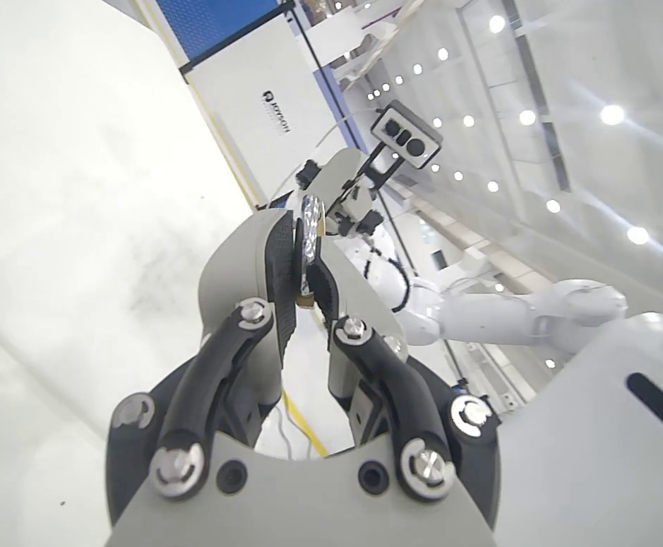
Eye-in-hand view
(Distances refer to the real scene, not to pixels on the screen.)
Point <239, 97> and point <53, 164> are 2.95 metres apart.
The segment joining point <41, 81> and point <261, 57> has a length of 2.90 metres.
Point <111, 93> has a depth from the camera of 0.36 metres.
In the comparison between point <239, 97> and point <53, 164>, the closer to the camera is point <53, 164>.
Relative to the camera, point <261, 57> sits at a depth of 2.62 metres.
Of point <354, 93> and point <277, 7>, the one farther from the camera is point <354, 93>.
